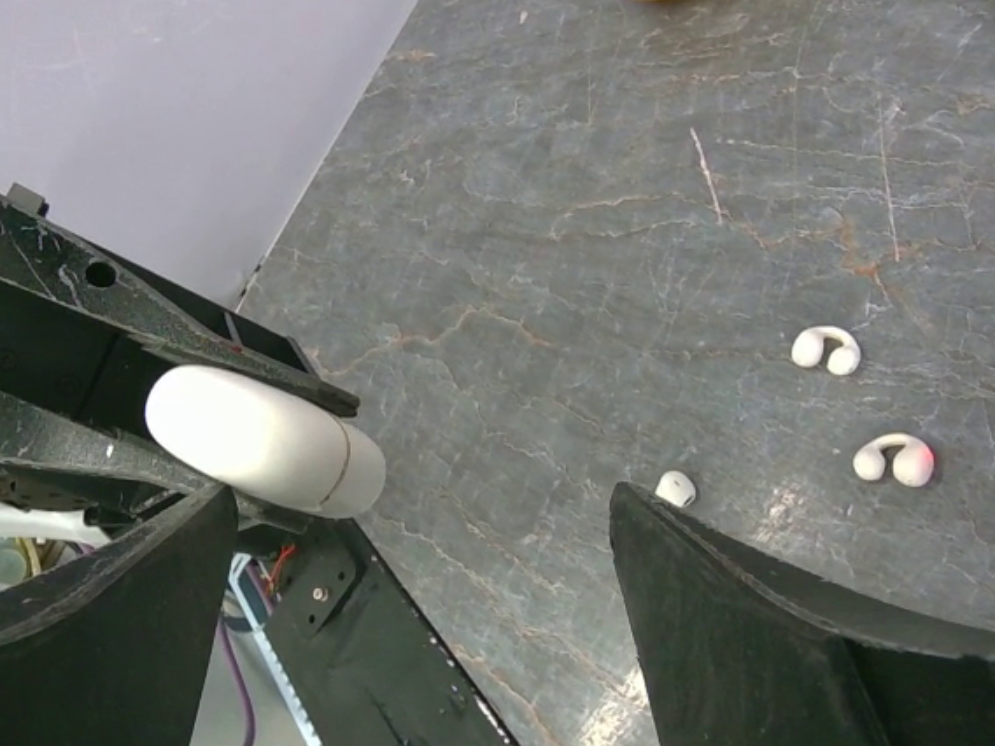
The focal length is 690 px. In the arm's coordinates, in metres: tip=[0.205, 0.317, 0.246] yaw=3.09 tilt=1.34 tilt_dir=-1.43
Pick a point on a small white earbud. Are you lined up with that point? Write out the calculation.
Small white earbud: pixel (845, 358)
Spot straight below the gripper: (748, 598)
Gap right in the image ≈ 0.064 m
Gap up in the image ≈ 0.097 m
Image right, in the arm's axes = (cos(yaw), sin(yaw)) = (cos(3.09), sin(3.09)) = (-0.999, 0.052)
Image up, in the arm's axes = (-sin(yaw), cos(yaw)) = (-0.052, -0.999)
Move = gap right × image right + gap up × image up = 0.064 × (-0.999, 0.052) + 0.097 × (-0.052, -0.999) = (-0.069, -0.094) m
Goal = tip + move = (0.205, 0.317) + (-0.069, -0.094) = (0.136, 0.223) m
Length of the move = √((-0.069)² + (-0.094)²) = 0.117 m
Lined up (within 0.02 m)? 0.117 ≥ 0.02, so no
